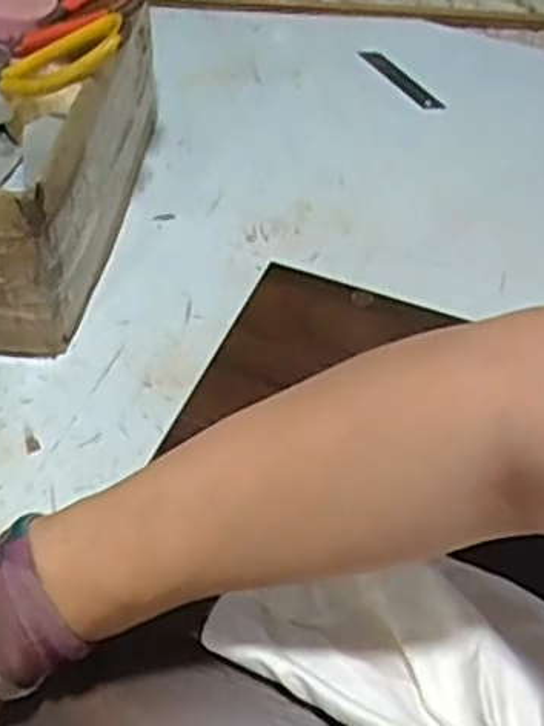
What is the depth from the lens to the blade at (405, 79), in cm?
75.6
